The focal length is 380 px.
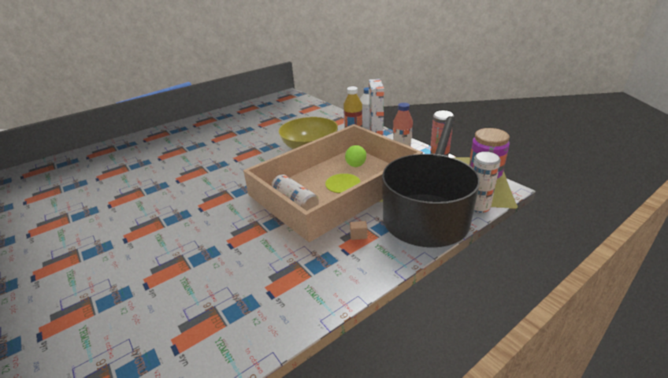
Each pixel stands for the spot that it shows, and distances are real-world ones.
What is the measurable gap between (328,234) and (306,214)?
8.8cm

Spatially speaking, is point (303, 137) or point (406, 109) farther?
point (303, 137)

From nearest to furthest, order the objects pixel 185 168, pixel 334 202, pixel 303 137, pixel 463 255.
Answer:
pixel 334 202 → pixel 185 168 → pixel 303 137 → pixel 463 255

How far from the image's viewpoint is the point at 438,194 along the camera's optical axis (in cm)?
92.8

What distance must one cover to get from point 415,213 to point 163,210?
0.62 meters

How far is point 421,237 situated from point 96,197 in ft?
2.81

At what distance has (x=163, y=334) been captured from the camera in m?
0.64

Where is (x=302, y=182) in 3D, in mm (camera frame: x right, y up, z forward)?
(-84, 18, 1022)

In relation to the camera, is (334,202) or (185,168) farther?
(185,168)

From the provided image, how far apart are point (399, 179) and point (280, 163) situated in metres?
0.32

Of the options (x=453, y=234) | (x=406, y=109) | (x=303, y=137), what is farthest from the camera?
(x=303, y=137)

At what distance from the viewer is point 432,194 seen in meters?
0.94

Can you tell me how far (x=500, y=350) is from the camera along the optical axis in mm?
430

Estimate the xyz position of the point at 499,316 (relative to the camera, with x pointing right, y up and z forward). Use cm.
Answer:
(76.3, -58.6, 174.8)

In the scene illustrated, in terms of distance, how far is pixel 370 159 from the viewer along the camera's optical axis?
1.11 metres

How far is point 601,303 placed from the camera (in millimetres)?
684

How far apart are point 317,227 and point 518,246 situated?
1.70 meters

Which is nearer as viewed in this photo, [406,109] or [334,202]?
[334,202]

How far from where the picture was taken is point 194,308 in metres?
0.69

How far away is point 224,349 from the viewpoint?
0.61 m

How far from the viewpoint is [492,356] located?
0.42 meters

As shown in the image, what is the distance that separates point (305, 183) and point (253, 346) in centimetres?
48.8

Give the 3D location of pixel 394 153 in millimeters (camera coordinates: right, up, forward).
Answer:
(167, 97, 1050)
